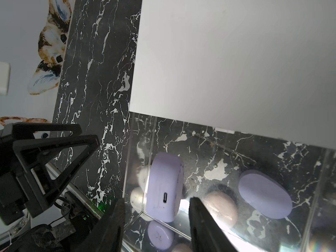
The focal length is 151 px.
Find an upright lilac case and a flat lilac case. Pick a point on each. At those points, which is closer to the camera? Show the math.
Upright lilac case: at (163, 187), depth ~ 16.8 cm
Flat lilac case: at (265, 193), depth ~ 18.8 cm
Depths: 16.8 < 18.8
Closer to the camera: upright lilac case
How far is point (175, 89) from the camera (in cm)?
11.5
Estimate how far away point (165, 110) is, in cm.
11.8
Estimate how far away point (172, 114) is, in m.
0.115
